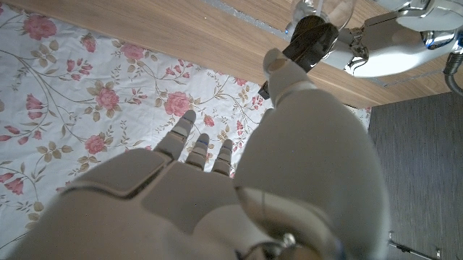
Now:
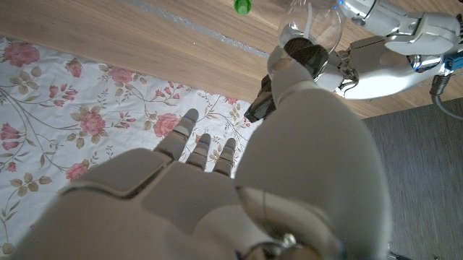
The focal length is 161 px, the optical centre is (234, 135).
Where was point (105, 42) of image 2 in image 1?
[117, 16]
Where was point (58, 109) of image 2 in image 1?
[76, 83]
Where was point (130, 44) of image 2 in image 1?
[142, 18]
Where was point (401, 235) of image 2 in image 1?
[405, 225]
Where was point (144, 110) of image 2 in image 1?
[155, 87]
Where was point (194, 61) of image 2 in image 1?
[204, 38]
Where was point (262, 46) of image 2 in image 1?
[275, 22]
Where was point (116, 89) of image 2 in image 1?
[128, 65]
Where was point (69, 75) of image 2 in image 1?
[84, 50]
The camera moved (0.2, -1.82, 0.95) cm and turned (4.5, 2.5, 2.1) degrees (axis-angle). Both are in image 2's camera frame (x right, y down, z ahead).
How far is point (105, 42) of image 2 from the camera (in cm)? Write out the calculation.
Same point in image 1: (117, 16)
Lens distortion: small, but non-square pixels can throw off triangulation
Depth ~ 38.2 cm
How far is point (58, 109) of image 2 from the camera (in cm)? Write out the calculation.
Same point in image 1: (76, 83)
Lens distortion: small
Corrected for the turn = (76, 83) rotated by (-4.5, -2.5, -2.1) degrees = (64, 101)
Disparity in y = 101 - 109 = -8 px, too small to triangulate
Depth ~ 42.0 cm
